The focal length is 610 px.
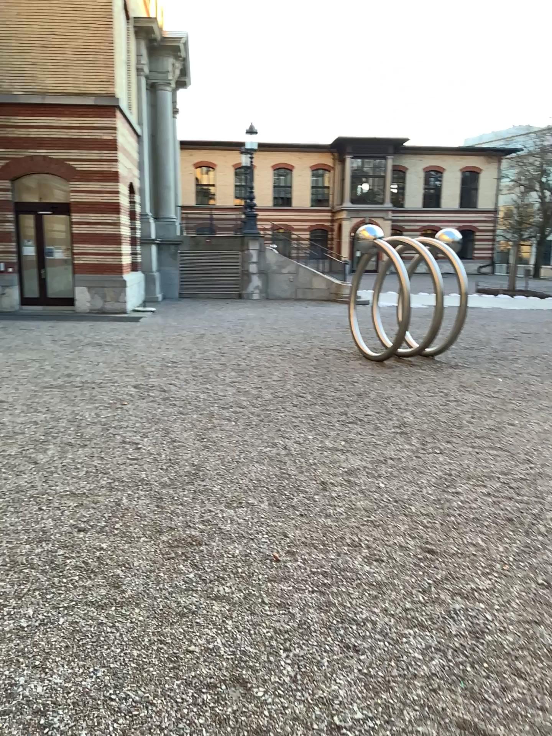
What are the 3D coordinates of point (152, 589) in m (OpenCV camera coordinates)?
(-0.60, 1.13, 2.99)

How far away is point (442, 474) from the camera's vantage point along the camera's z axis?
466cm

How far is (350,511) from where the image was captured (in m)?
3.97

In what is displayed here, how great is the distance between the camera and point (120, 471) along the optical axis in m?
4.52

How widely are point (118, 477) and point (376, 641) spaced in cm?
238

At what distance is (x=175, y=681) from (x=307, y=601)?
0.79 m

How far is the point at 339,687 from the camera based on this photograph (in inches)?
93.9

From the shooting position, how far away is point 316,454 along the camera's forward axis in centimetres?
496

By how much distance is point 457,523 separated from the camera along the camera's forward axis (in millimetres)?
3848

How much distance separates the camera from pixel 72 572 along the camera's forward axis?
123 inches

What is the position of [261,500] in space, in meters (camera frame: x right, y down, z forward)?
(-0.09, 0.94, 4.10)

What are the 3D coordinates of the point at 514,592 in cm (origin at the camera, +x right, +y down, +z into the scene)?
(121, 117, 307)

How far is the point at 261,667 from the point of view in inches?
97.3

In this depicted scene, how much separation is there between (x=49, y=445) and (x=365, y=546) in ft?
9.16

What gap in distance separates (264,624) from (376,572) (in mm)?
762

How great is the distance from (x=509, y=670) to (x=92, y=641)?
1.74 metres

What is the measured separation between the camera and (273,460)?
4.82 metres
